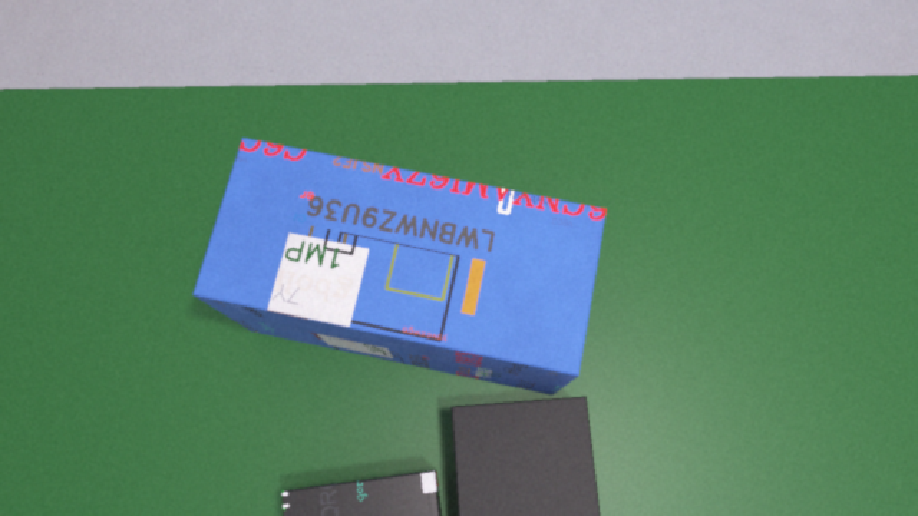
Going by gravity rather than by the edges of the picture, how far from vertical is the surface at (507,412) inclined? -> 90°
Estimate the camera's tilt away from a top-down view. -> 16°
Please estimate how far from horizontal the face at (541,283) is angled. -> 0°
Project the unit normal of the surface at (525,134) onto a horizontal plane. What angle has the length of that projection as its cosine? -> 90°
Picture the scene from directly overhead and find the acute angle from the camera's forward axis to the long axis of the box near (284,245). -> 78°
